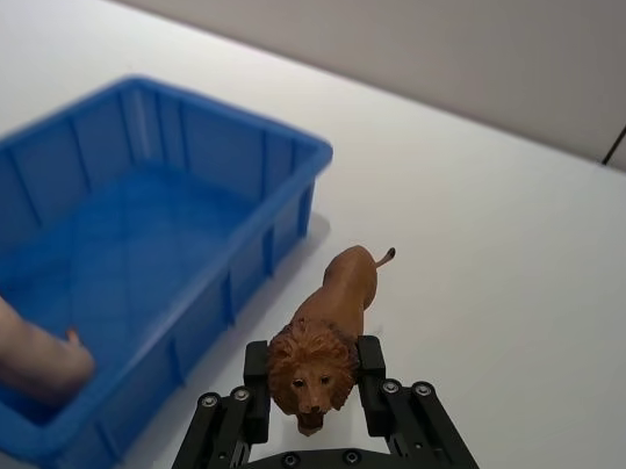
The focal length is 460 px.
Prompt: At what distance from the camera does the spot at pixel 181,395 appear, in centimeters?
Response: 23.7cm

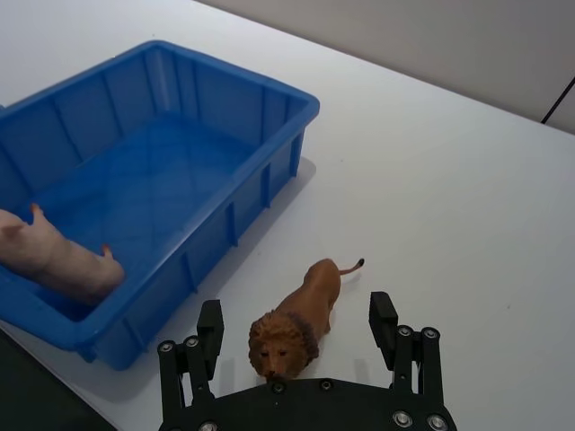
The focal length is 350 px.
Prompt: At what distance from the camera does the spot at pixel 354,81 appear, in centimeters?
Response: 44.7cm

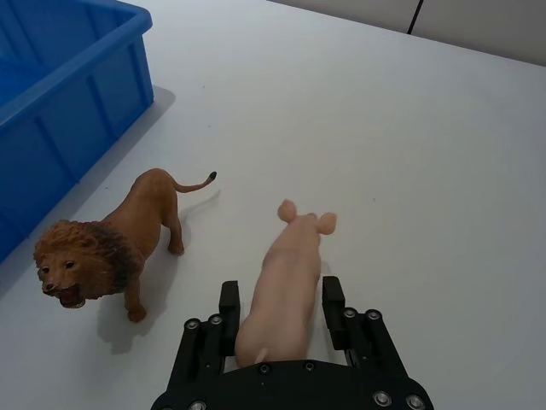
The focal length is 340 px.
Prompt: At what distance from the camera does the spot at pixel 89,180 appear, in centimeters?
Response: 22.6cm

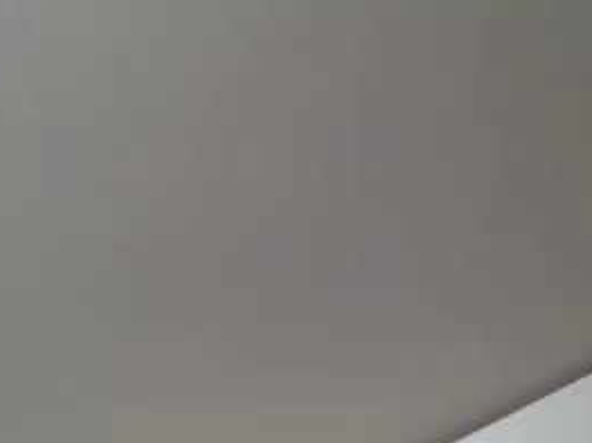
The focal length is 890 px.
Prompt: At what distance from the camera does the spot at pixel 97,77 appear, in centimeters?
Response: 46.9cm

